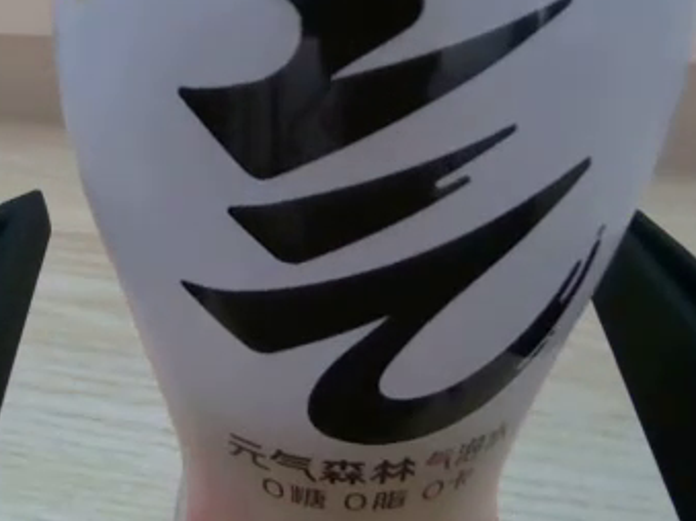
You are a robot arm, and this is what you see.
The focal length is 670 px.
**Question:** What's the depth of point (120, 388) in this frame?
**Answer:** Point (120, 388) sits about 217 millimetres away.

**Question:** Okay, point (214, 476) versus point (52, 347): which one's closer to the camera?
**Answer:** Pretty sure it's point (214, 476).

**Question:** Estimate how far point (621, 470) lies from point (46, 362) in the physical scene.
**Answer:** Roughly 184 millimetres in a straight line.

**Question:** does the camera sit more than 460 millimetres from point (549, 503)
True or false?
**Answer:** False

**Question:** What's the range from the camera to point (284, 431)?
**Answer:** About 80 millimetres from the camera.

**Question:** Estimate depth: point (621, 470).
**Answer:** The camera is 204 millimetres from point (621, 470).

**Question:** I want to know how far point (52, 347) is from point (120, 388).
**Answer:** I'd say 34 millimetres.

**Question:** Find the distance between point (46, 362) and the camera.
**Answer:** 224 millimetres.

